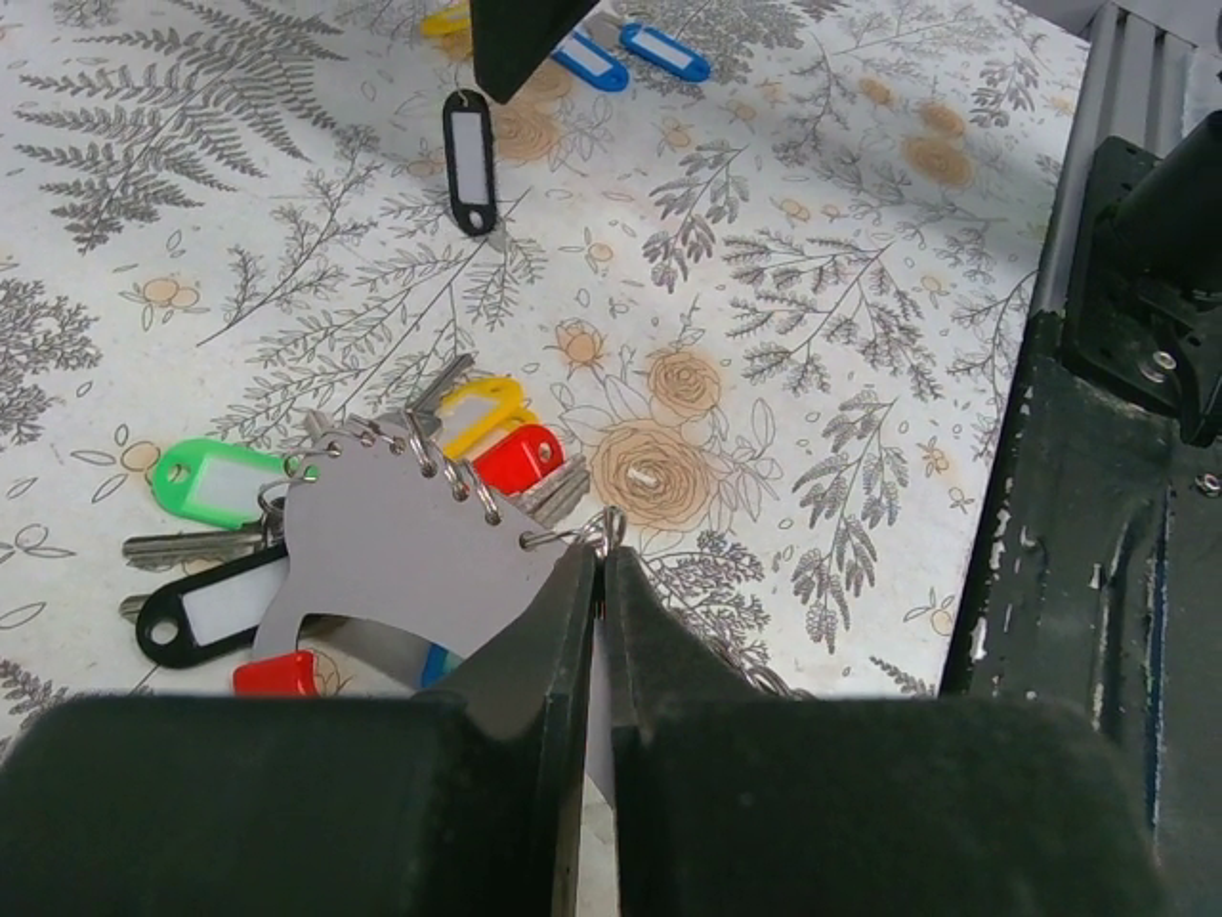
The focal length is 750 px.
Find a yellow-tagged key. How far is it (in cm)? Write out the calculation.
Position in the image: (482, 409)
Edges: (442, 431), (523, 393)
Size in the image = sqrt((523 - 442)^2 + (431 - 393)^2) = 89 px
Physical size ≈ 2.7 cm
Depth = focal length * physical size / size in the image = 750 * 2.7 / 89 = 22.8 cm
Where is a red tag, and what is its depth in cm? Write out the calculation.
Position in the image: (527, 453)
Edges: (505, 439), (536, 483)
Size in the image = sqrt((536 - 505)^2 + (483 - 439)^2) = 54 px
Physical size ≈ 1.5 cm
Depth = focal length * physical size / size in the image = 750 * 1.5 / 54 = 20.8 cm
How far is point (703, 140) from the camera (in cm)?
33.6
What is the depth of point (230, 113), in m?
0.275
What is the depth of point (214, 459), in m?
0.203
